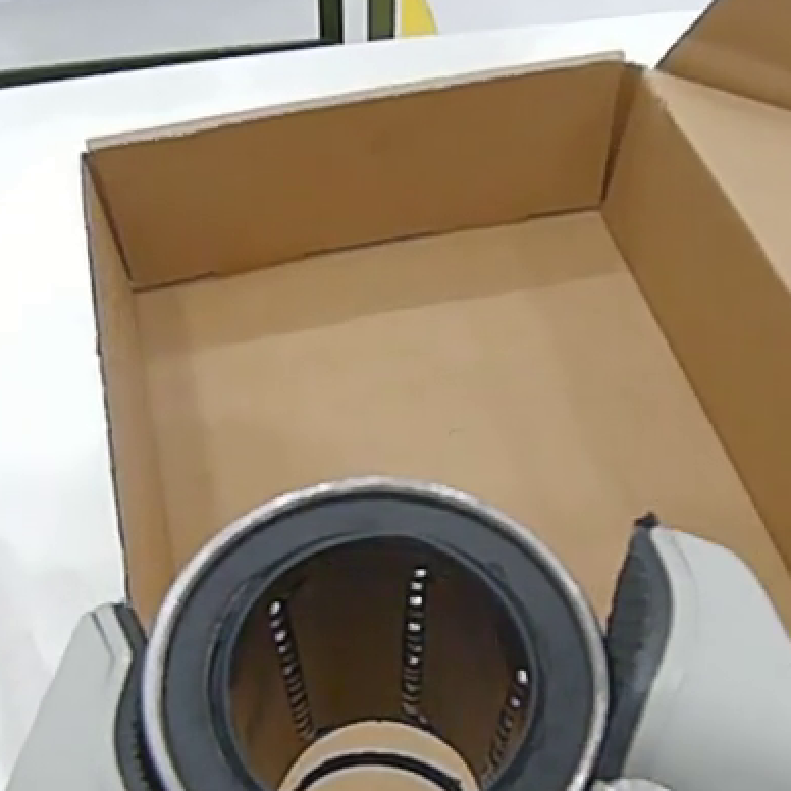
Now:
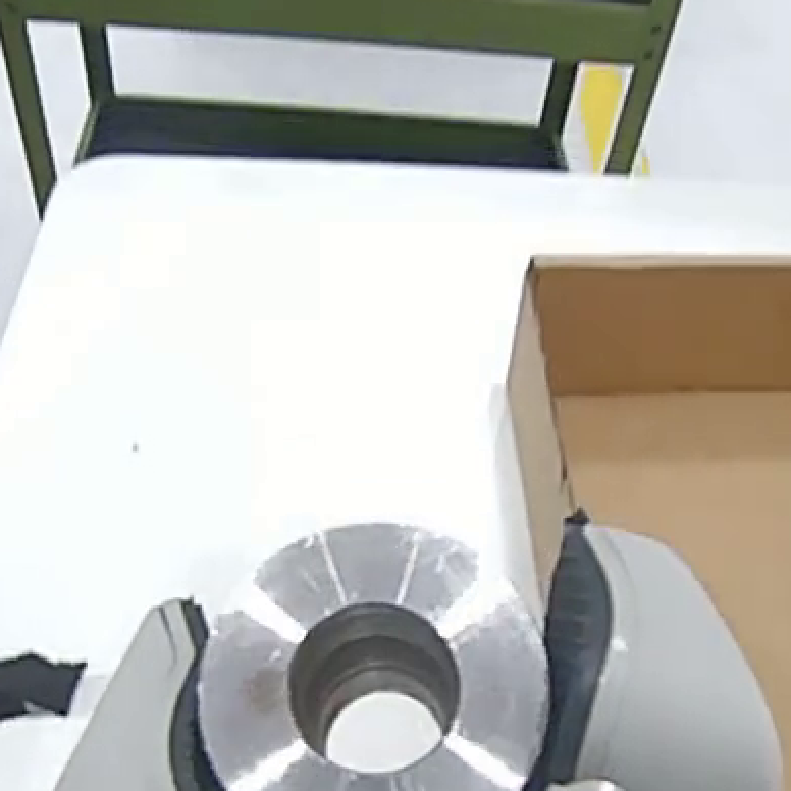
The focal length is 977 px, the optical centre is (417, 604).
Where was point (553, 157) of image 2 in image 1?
hidden
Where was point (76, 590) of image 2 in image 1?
out of view
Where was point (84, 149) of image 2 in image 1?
out of view
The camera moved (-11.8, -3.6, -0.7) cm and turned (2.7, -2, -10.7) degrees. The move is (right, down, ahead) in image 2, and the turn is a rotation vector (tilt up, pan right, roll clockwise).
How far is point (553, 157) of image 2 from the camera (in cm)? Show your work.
In image 1: hidden, so can't triangulate
Depth by eye ≈ 128.8 cm
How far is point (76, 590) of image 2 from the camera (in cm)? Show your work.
In image 1: out of view, so can't triangulate
Depth by eye ≈ 35.3 cm
